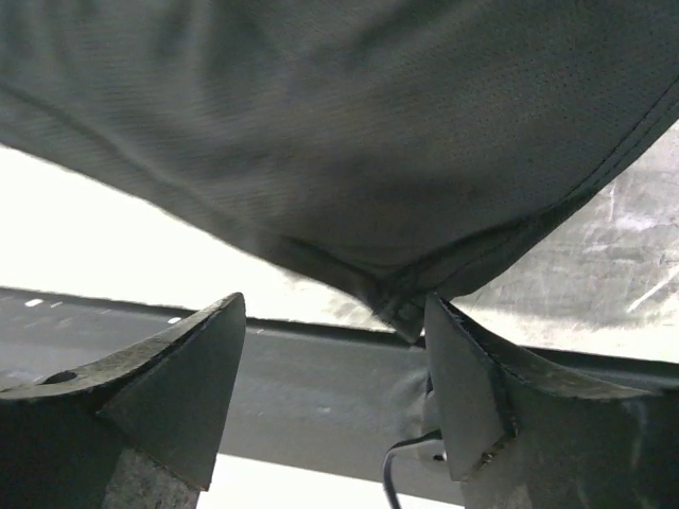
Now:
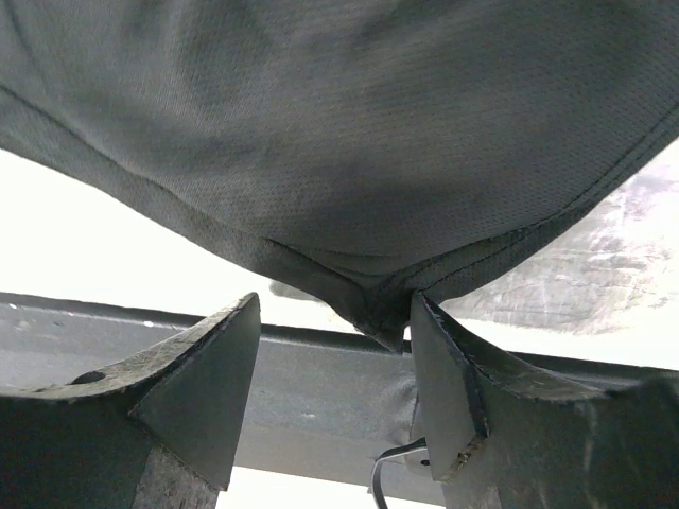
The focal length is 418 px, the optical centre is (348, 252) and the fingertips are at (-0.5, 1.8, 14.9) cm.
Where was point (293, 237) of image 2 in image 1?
[308, 233]
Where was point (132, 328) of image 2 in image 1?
[157, 325]
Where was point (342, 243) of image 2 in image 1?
[353, 237]
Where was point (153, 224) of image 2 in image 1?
[183, 224]
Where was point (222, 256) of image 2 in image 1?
[246, 253]
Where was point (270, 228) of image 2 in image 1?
[286, 225]
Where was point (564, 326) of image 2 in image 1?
[567, 318]
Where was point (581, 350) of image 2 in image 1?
[586, 343]
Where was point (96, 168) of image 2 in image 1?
[132, 177]
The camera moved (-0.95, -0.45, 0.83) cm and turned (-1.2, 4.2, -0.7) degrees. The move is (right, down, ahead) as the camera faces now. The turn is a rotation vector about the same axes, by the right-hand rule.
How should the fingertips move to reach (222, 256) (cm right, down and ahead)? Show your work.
Match in image 1: (246, 253)
Lens distortion: small
Corrected for the turn = (246, 253) rotated by (1.2, -4.2, 0.7) degrees = (213, 243)
Parallax in y = 243 - 256 = -13 px
Pixels from centre = 243 - 252 = -9 px
Depth = (focal length × move down - pixels from centre × move ahead) / parallax = (418 × (-0.45) - (-9) × 0.83) / (-13) = (-188.1 - (-7.47)) / (-13) = -180.63 / (-13) = 13.9 cm
Right of the camera = (x - centre x) × depth / focal length = (222 - 348) × 13.9 / 418 = -4.2 cm
Down from the camera = (y - centre y) × depth / focal length = (256 - 252) × 13.9 / 418 = 0.1 cm
Offset = (right, down, depth) - fingertips = (-4.2, 0.1, 13.9) - (-0.5, 1.8, 14.9) = (-3.7, -1.7, -1.0) cm
Between the fingers? no
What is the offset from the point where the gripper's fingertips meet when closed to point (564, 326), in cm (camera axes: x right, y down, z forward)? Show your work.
Match in image 1: (567, 318)
Lens distortion: small
Corrected for the turn = (567, 318) rotated by (1.2, -4.2, 0.7) degrees = (528, 309)
Parallax in x = 528 - 564 = -36 px
Pixels from centre = 528 - 348 = 180 px
Depth = (focal length × move right - pixels from centre × move ahead) / parallax = (418 × (-0.95) - 180 × 0.83) / (-36) = (-397.1 - 149.4) / (-36) = -546.5 / (-36) = 15.2 cm
Right of the camera = (x - centre x) × depth / focal length = (564 - 348) × 15.2 / 418 = 7.9 cm
Down from the camera = (y - centre y) × depth / focal length = (326 - 252) × 15.2 / 418 = 2.7 cm
Offset = (right, down, depth) - fingertips = (7.9, 2.7, 15.2) - (-0.5, 1.8, 14.9) = (8.4, 0.9, 0.3) cm
Between the fingers? no
